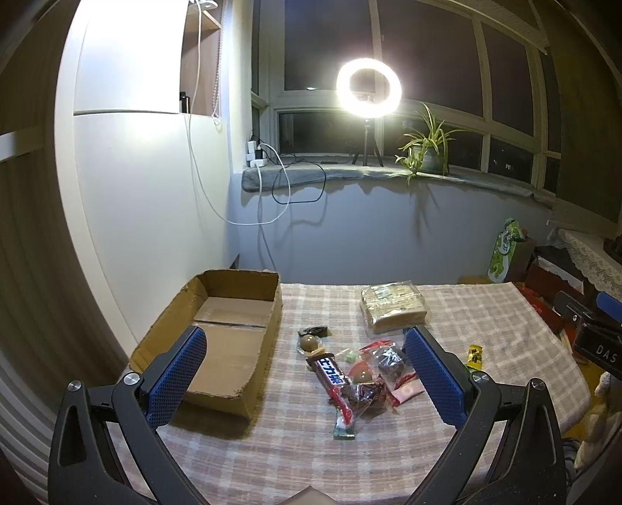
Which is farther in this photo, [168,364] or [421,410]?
[421,410]

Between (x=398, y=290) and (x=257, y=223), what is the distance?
2.011 feet

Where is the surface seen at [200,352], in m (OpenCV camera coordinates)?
(-0.049, 0.043, 0.096)

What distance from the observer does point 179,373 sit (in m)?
0.077

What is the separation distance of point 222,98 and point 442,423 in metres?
0.995

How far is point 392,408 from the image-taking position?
9.60 inches

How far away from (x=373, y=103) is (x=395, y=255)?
623 millimetres

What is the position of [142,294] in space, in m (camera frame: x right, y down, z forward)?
(-0.301, 0.066, 0.364)

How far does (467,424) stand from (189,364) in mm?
104

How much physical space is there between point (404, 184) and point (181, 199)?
71.4 centimetres

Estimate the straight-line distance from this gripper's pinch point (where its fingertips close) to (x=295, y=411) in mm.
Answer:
193

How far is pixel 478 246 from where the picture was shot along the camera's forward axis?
0.854 m

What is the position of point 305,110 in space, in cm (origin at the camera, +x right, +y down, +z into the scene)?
(-0.4, -93.4, 130.6)

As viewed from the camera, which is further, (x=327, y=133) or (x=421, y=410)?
(x=327, y=133)

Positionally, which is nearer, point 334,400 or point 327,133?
point 334,400

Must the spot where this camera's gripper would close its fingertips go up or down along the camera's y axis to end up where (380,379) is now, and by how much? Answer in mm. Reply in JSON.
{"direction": "down", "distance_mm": 114}

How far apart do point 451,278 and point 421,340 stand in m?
1.033

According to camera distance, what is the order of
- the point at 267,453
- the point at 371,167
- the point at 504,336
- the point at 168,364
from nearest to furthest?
the point at 168,364, the point at 267,453, the point at 504,336, the point at 371,167

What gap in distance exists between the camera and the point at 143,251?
1.209 ft

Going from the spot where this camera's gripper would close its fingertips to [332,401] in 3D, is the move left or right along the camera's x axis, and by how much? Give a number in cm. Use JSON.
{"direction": "right", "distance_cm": 3.3}

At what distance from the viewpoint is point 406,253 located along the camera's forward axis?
89.6cm

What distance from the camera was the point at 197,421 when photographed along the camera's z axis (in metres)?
0.222

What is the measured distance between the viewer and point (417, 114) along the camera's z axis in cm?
125.1

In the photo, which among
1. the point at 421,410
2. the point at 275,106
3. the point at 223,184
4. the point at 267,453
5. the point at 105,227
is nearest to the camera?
the point at 267,453

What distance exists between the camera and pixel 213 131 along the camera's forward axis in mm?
618

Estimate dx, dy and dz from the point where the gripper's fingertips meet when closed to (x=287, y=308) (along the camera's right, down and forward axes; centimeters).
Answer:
(-3.5, 5.8, 30.5)

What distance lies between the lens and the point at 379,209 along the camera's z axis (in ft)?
2.711
